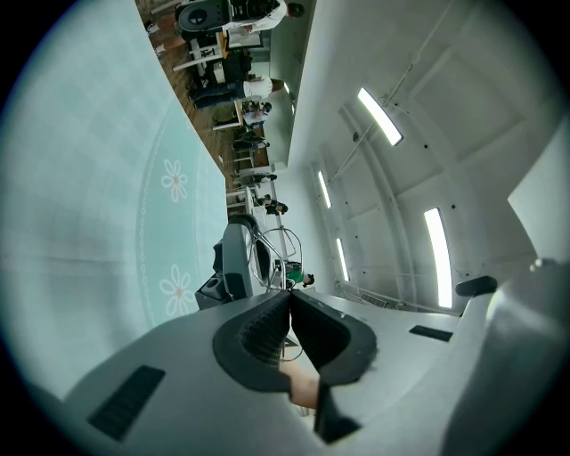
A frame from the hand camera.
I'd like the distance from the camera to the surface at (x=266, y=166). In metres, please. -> 4.50 m
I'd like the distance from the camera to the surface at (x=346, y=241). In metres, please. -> 3.76 m
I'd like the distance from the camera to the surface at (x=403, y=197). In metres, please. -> 2.15 m
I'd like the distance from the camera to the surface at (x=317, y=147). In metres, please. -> 4.28 m
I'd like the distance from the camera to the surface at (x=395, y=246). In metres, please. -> 2.29 m
